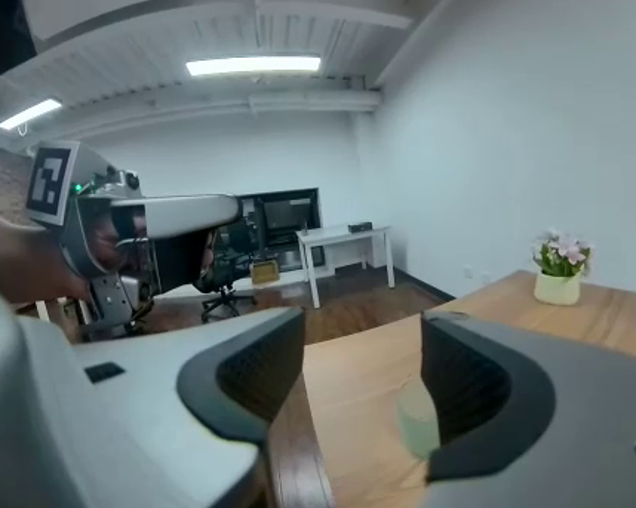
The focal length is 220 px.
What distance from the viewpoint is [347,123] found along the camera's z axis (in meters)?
2.959

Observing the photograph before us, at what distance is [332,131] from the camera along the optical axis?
297.2cm

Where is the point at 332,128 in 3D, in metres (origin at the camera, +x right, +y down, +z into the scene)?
(0.171, -1.845, 2.961)

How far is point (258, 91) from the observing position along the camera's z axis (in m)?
2.183

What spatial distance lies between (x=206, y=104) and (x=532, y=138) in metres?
3.051

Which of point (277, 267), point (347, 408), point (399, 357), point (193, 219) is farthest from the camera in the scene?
point (277, 267)

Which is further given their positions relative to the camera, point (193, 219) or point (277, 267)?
point (277, 267)

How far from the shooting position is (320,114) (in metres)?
2.895

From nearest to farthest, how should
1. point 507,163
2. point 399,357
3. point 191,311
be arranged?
point 399,357 < point 507,163 < point 191,311

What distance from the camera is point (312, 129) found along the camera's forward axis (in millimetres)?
2942

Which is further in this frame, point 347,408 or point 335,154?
point 335,154

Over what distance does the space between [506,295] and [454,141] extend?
4.629 ft

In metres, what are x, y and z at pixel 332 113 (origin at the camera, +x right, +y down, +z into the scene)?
(0.161, -2.075, 2.903)

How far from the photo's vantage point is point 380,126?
2.513 m

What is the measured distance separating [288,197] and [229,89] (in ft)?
5.683

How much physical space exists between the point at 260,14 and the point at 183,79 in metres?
1.868

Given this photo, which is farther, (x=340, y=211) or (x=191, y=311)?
(x=340, y=211)

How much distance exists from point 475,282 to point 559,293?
4.498 ft

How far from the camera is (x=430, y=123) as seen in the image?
1573mm

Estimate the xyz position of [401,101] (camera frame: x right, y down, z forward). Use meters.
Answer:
(0.851, -1.612, 1.903)

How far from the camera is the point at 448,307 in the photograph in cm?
57.2

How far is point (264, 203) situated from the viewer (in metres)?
3.405

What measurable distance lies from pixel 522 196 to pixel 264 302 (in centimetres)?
273.8
